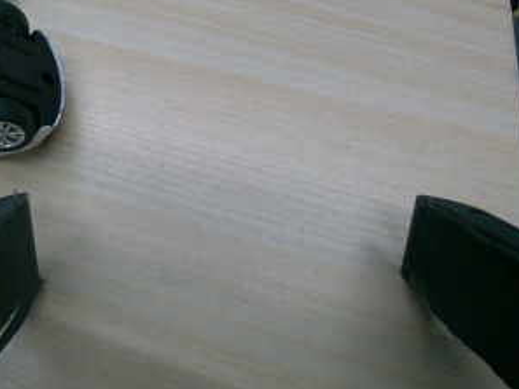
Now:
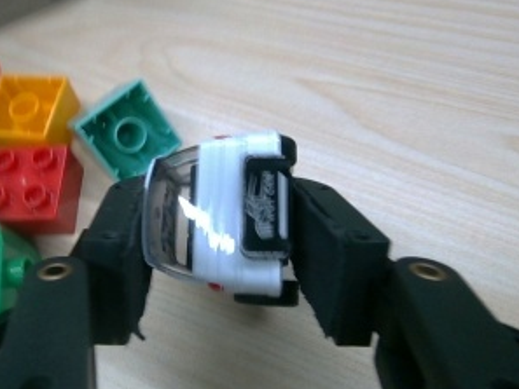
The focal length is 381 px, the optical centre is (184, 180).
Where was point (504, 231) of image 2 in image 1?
[345, 47]
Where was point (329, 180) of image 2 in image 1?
[174, 12]
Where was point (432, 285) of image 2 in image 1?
on the gripper
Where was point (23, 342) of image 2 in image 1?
on the gripper
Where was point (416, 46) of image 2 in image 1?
out of view
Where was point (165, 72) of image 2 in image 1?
out of view
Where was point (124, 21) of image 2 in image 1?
out of view
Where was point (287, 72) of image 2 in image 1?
out of view
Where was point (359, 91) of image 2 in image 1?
out of view
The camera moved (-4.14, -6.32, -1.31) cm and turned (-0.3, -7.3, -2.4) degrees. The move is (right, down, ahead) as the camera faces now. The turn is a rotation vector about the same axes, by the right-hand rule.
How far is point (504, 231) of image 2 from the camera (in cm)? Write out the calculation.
Match in image 1: (345, 47)
Lens distortion: small
Corrected for the turn = (345, 47) rotated by (0.3, 7.3, 2.4) degrees = (412, 44)
Shift in y = 44 - 231 = -187 px
Pixels from centre = 44 - 180 = -136 px
Depth = (focal length × move down - pixels from centre × move ahead) / shift = (381 × (-6.32) - (-136) × (-1.31)) / (-187) = (-2407.92 - 178.16) / (-187) = -2586.08 / (-187) = 13.8 cm
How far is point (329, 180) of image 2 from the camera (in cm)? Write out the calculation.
Match in image 1: (174, 12)
Lens distortion: small
Corrected for the turn = (174, 12) rotated by (0.3, 7.3, 2.4) degrees = (230, 9)
Shift in y = 9 - 180 = -171 px
Pixels from centre = 9 - 180 = -171 px
Depth = (focal length × move down - pixels from centre × move ahead) / shift = (381 × (-6.32) - (-171) × (-1.31)) / (-171) = (-2407.92 - 224.01) / (-171) = -2631.93 / (-171) = 15.4 cm
